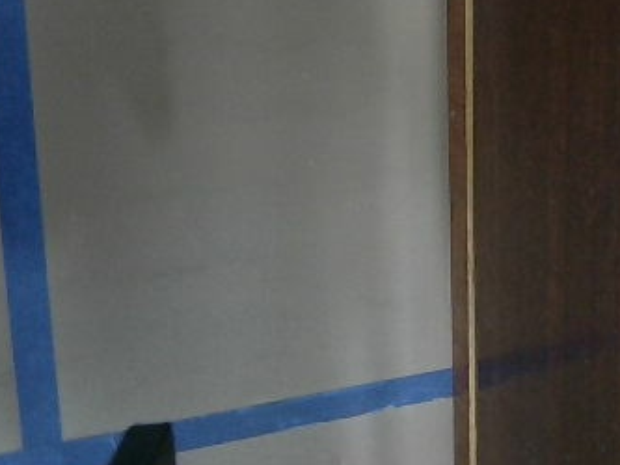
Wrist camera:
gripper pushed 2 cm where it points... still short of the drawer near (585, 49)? yes
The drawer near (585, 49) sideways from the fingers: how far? 3.6 cm right
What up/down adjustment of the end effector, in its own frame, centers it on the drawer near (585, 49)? 7.1 cm up
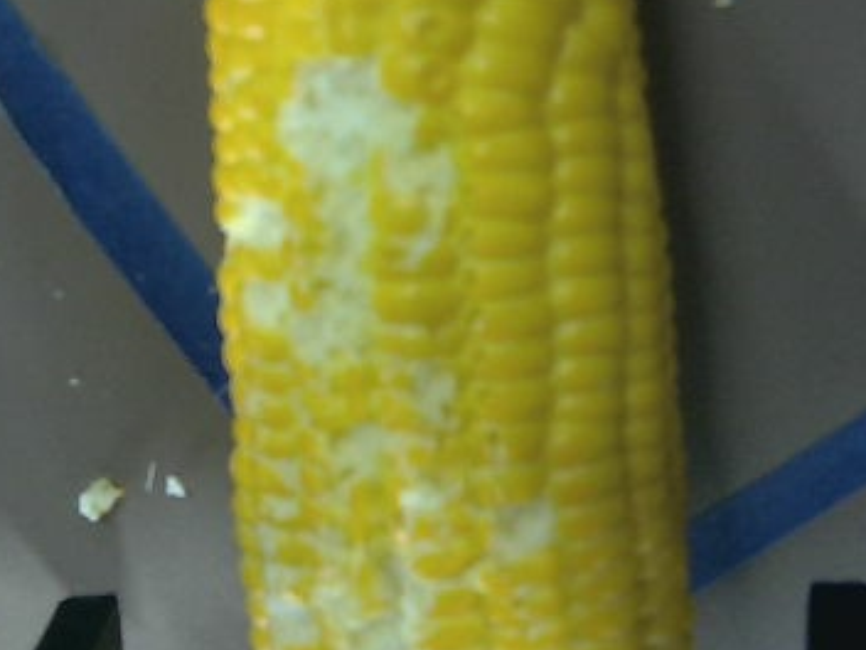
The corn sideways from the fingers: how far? 0.6 cm left
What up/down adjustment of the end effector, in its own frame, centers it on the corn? 6.1 cm up
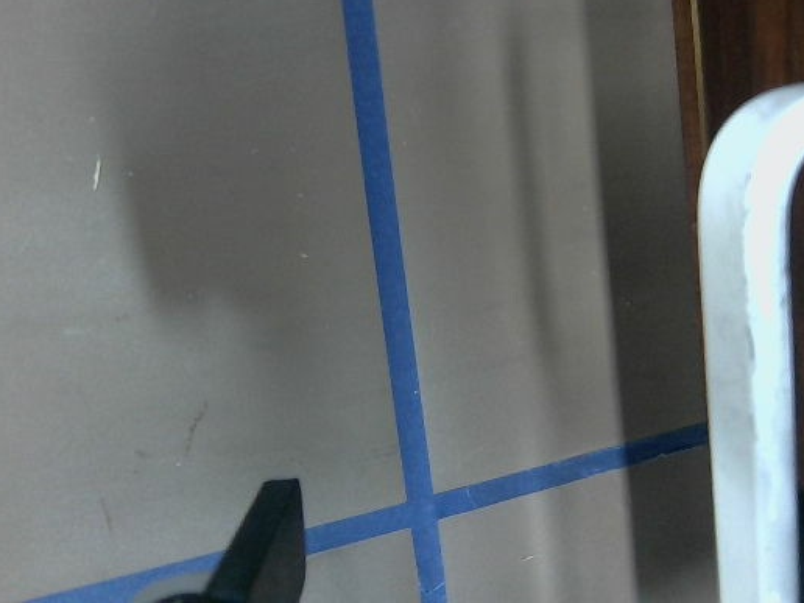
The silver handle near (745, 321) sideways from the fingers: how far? 3.8 cm right
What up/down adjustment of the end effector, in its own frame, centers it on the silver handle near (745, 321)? 4.5 cm up
